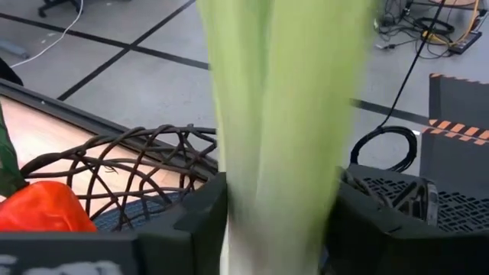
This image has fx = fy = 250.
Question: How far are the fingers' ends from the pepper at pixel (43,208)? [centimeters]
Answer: 13.1 centimeters

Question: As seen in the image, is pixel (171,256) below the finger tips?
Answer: yes

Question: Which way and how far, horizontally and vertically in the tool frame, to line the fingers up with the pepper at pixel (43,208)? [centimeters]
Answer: left: 12.6 centimeters, then down: 3.1 centimeters

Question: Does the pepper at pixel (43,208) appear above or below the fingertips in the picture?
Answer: below

